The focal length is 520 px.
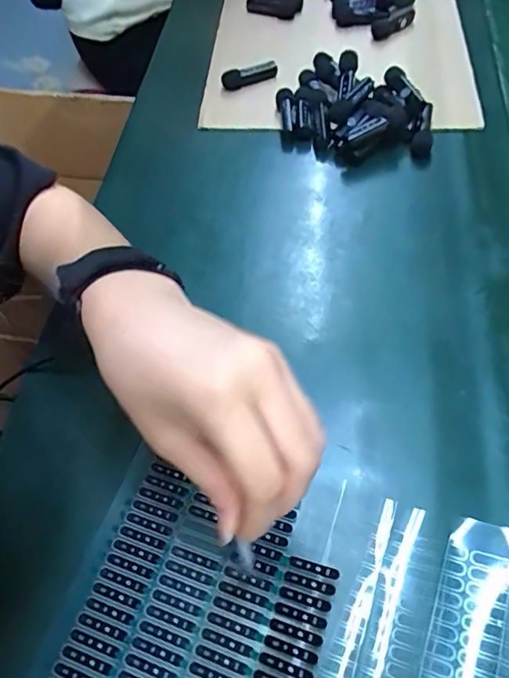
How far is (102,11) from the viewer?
91.0 cm

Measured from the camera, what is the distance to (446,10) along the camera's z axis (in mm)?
695

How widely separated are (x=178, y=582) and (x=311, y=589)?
8.2cm

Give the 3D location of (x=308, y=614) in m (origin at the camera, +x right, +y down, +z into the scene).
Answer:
(0.031, 0.158, 0.301)

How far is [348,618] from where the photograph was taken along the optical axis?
0.308 m

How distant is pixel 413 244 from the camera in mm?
467

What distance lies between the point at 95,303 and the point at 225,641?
21.1 cm

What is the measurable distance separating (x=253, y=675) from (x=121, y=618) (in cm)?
8.5

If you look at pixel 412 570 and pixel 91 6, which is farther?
pixel 91 6

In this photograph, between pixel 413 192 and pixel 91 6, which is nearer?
pixel 413 192

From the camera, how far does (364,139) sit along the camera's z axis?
0.520 m

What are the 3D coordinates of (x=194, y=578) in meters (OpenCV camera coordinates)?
(-0.037, 0.149, 0.325)

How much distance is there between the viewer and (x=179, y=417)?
0.634ft

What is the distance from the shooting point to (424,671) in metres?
0.288

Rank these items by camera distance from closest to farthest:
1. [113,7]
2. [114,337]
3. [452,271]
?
1. [114,337]
2. [452,271]
3. [113,7]

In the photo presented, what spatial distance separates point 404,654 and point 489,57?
26.36 inches

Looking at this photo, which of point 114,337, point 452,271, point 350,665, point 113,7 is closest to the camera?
point 114,337

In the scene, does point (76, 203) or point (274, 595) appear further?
point (76, 203)

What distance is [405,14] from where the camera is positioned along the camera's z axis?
26.23 inches

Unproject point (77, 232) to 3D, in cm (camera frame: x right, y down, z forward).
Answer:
(-11.2, -6.8, 33.2)

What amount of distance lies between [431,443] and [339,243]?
7.91 inches

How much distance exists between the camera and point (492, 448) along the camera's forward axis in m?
0.361

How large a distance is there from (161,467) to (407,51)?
1.927ft
